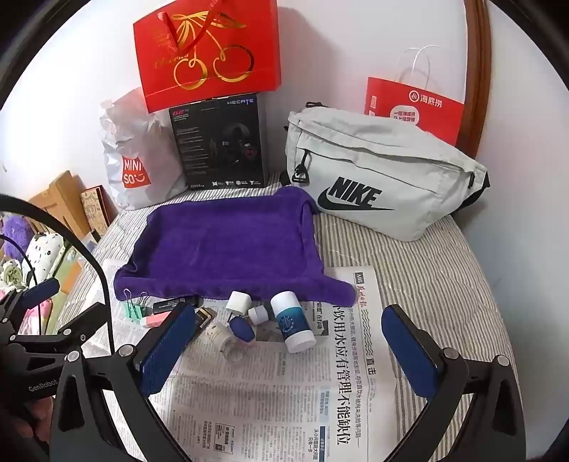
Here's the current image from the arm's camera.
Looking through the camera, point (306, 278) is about 0.29 m away.
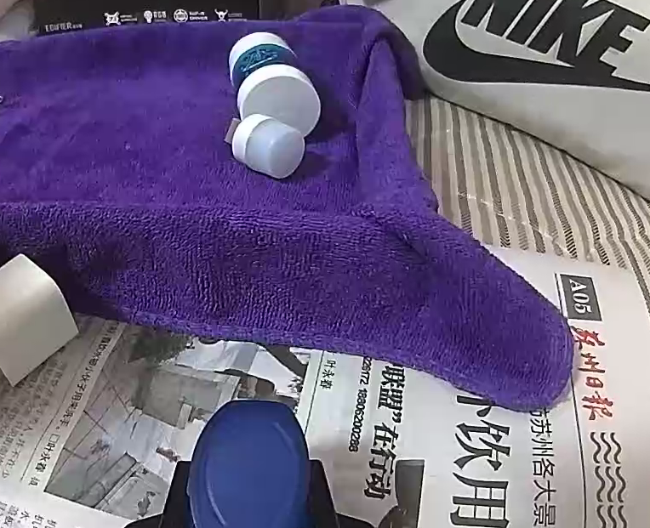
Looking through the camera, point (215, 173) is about 0.22 m away.
